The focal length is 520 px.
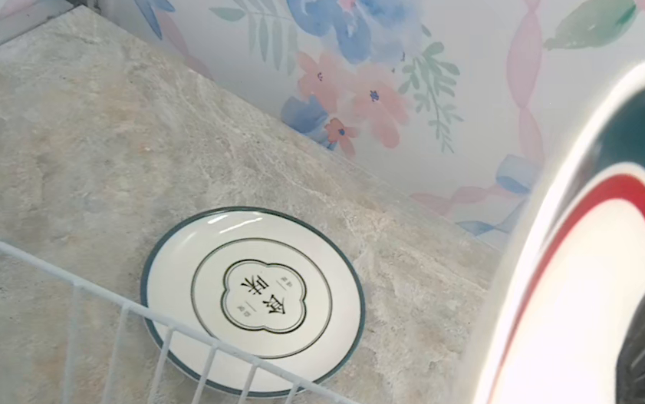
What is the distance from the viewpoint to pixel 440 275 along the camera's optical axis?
55.5 centimetres

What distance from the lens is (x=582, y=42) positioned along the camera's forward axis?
497mm

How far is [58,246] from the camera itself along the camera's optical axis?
470 mm

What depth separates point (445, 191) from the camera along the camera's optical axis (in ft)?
2.179

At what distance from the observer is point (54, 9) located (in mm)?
670

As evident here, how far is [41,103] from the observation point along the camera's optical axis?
0.563 metres

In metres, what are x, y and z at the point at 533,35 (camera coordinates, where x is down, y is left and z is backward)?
(-0.158, -0.216, -0.517)

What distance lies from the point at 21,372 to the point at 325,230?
0.267 metres

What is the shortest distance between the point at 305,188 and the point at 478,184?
21.6 centimetres

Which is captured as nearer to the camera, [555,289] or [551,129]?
[555,289]

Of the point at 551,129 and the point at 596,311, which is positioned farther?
the point at 551,129

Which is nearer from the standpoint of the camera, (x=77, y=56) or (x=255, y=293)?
(x=255, y=293)

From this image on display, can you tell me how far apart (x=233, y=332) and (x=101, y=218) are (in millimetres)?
143

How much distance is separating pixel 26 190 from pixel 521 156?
1.556 feet

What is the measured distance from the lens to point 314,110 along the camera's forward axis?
2.247ft

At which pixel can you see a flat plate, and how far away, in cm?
(251, 299), 47.2 cm

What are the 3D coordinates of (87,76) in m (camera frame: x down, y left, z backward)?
(-0.107, 0.214, -0.604)

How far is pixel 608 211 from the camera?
106 millimetres
